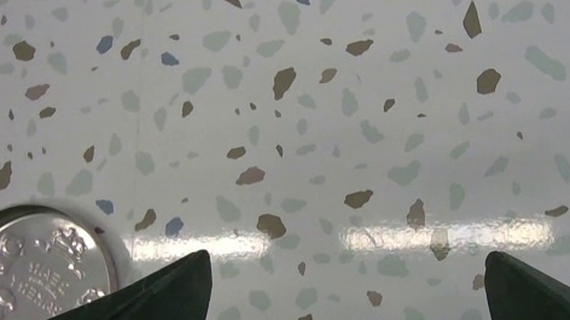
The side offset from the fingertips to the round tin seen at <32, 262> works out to 23.1 cm left.
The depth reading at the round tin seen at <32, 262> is 34.2 cm.
